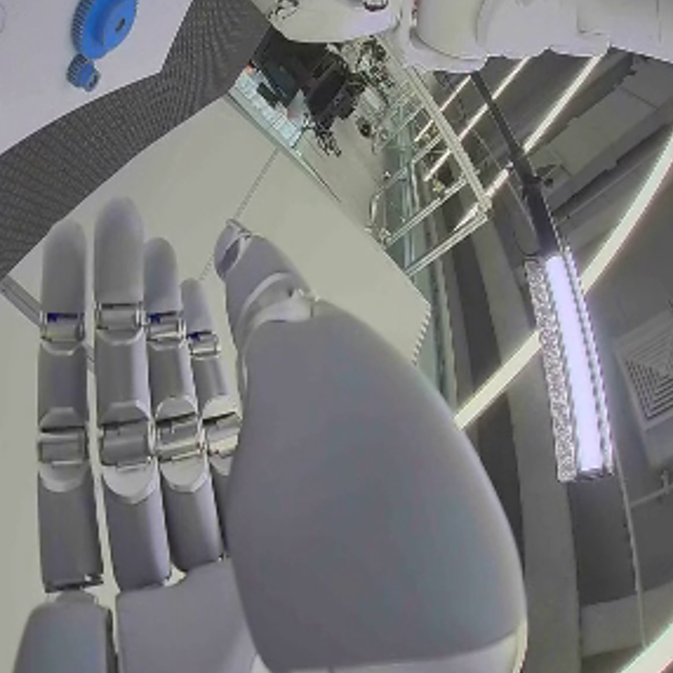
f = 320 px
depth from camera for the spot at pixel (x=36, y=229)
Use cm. 23.0 cm
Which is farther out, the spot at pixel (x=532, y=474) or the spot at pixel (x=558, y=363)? the spot at pixel (x=532, y=474)
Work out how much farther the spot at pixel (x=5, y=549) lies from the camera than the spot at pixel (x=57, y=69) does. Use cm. 28.5 cm
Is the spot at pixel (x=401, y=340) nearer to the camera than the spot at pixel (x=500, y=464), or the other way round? the spot at pixel (x=401, y=340)
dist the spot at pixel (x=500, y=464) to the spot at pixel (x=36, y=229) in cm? 271.2 cm
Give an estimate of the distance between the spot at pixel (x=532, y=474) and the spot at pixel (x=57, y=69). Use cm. 266.2 cm
